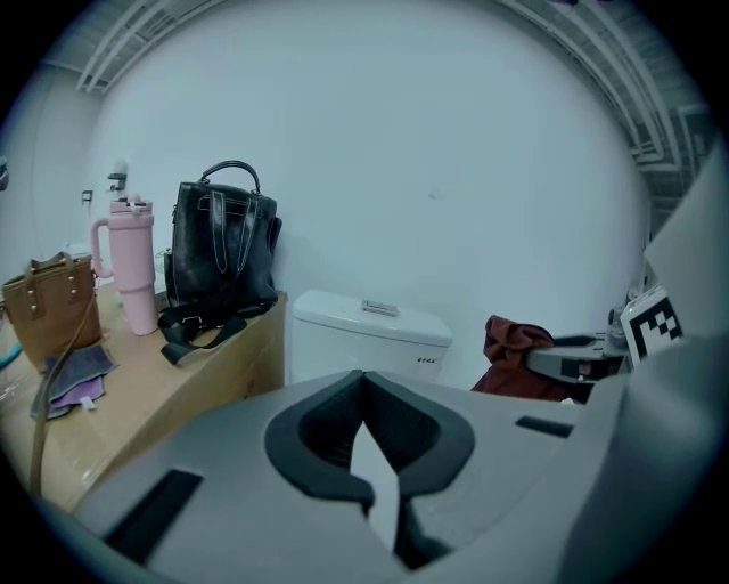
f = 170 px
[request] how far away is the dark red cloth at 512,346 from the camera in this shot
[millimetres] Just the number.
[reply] 155
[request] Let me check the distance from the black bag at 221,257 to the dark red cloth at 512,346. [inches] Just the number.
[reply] 19.0
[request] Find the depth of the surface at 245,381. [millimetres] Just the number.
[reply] 347
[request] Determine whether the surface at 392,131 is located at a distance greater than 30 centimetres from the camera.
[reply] Yes
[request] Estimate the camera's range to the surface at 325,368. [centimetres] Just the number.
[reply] 36.9
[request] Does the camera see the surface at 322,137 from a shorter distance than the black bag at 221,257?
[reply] No
